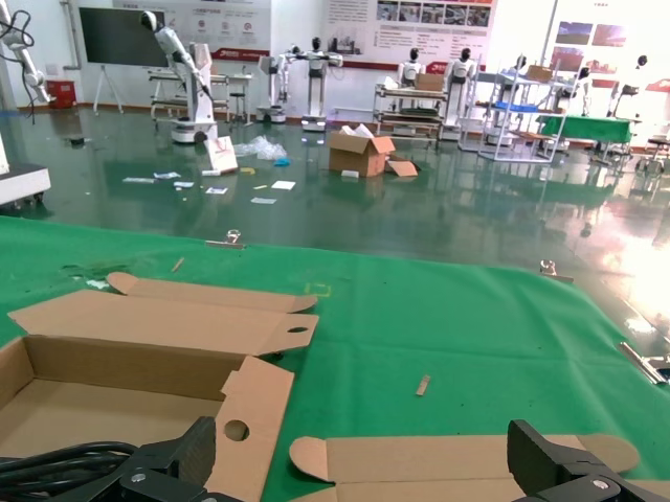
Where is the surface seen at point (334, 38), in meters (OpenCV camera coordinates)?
(-0.036, -2.856, 5.397)

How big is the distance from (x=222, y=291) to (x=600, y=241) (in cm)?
310.4

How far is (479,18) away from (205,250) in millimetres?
5664

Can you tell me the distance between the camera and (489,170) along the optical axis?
4453 millimetres

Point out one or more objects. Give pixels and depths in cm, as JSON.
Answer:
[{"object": "holed box", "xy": [136, 345], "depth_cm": 40.1}, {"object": "plain lid", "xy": [440, 459], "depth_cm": 36.1}]

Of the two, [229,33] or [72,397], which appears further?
[229,33]

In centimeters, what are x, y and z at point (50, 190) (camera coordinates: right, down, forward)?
(-221.5, -48.7, 313.8)

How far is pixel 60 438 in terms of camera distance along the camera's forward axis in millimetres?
356

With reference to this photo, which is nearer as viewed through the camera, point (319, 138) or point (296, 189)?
point (296, 189)

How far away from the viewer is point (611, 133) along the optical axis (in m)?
4.67

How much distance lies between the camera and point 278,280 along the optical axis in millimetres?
658

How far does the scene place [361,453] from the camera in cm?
36.2

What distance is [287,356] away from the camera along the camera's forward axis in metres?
0.48

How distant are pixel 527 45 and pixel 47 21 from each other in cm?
605.6

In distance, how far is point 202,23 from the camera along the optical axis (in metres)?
5.36

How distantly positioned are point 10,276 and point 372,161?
366.0 cm

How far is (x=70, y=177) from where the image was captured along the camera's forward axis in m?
3.42

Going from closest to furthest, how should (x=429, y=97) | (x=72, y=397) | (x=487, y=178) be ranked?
1. (x=72, y=397)
2. (x=487, y=178)
3. (x=429, y=97)
